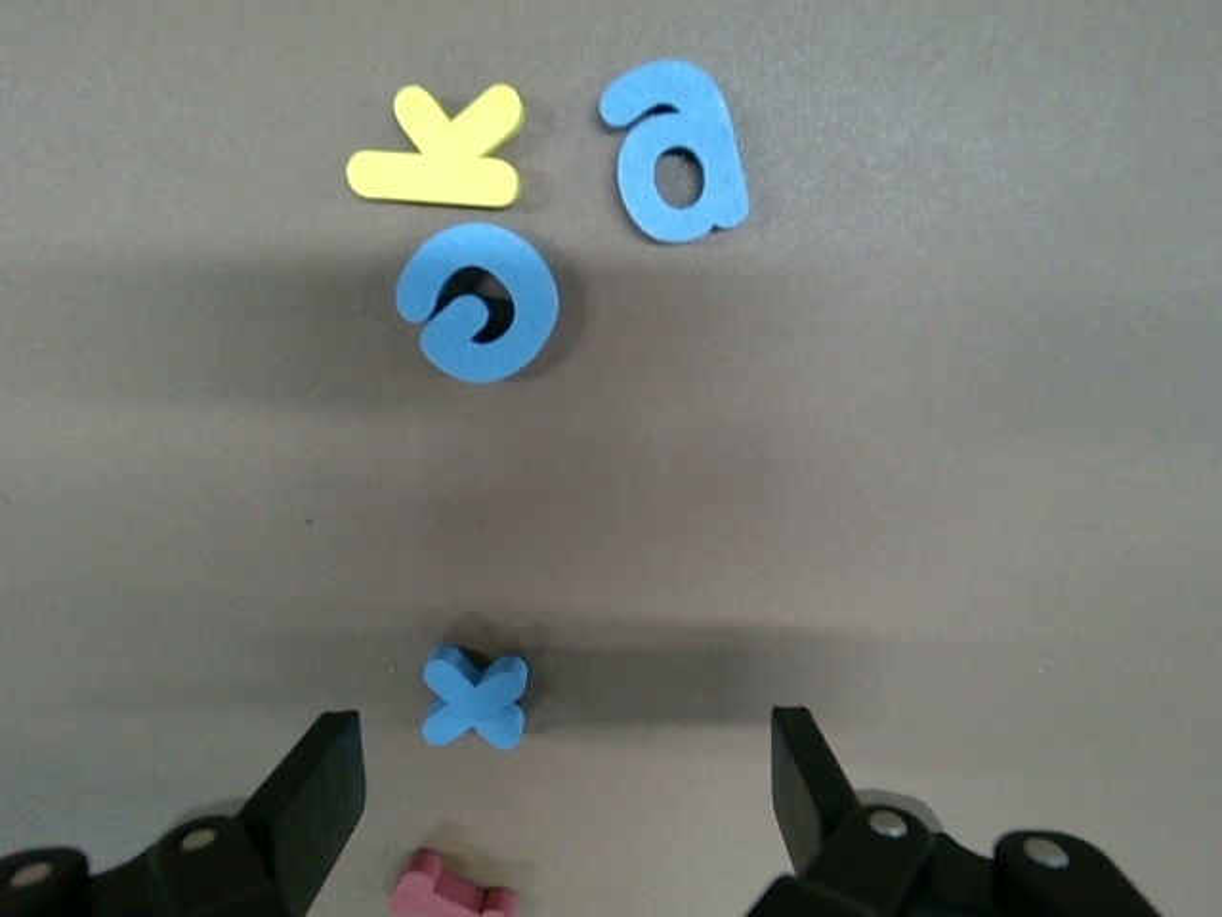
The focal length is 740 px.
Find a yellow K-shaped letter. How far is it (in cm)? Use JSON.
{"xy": [440, 151], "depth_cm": 14.2}
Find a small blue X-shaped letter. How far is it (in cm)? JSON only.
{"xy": [472, 696], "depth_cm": 17.6}
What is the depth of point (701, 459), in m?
0.165
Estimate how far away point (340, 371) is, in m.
0.162
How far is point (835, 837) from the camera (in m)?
0.104
